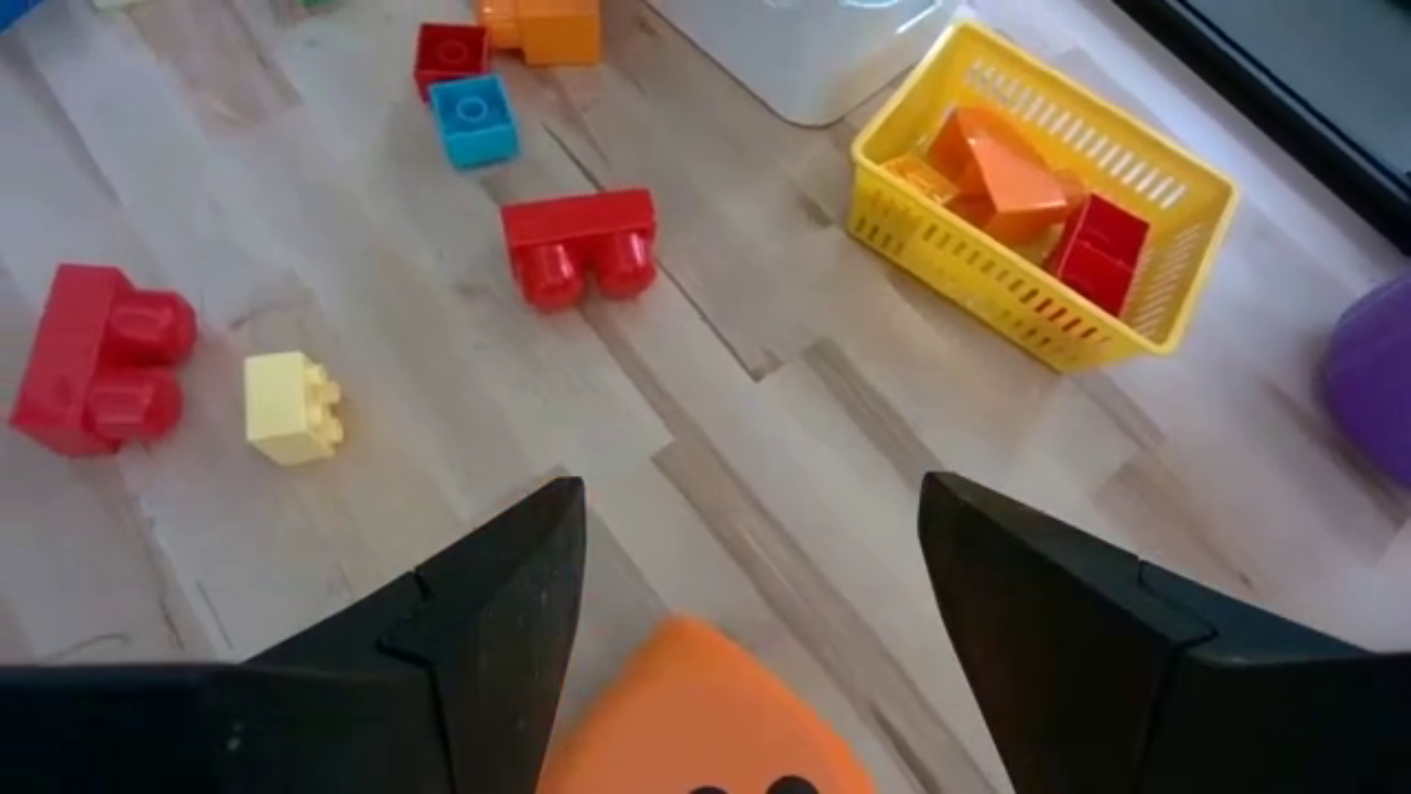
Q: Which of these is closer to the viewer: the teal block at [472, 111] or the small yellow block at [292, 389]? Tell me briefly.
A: The nearer one is the small yellow block.
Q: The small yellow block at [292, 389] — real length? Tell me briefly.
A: Maybe 4.1 cm.
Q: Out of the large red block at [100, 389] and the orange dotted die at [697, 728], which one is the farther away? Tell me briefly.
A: It's the large red block.
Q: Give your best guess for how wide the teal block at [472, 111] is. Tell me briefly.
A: Around 3.3 cm, I'd say.
